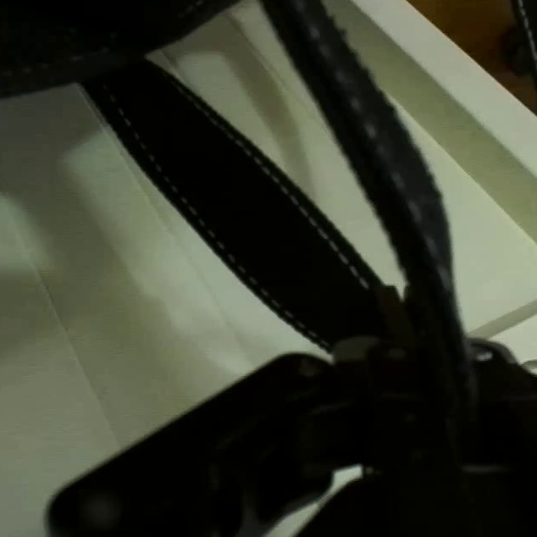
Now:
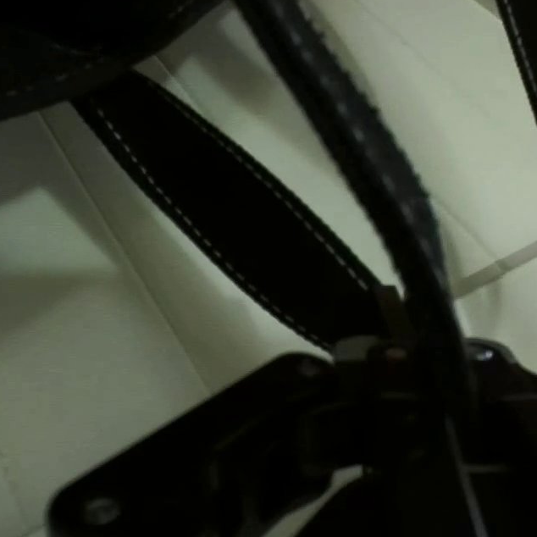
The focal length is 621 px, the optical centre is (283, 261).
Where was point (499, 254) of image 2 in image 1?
hidden
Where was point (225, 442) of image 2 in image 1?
on the gripper
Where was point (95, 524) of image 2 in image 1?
on the gripper
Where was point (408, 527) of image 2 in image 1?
on the gripper
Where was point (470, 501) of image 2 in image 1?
on the gripper
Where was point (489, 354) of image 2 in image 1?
on the gripper
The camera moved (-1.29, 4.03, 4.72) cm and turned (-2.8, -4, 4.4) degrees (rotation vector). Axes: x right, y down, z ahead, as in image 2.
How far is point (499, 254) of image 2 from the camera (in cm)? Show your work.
Match in image 1: hidden, so can't triangulate
Depth ≈ 33.8 cm
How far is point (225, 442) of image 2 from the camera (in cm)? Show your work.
Match in image 1: it moves with the camera, so can't triangulate
Depth ≈ 9.8 cm
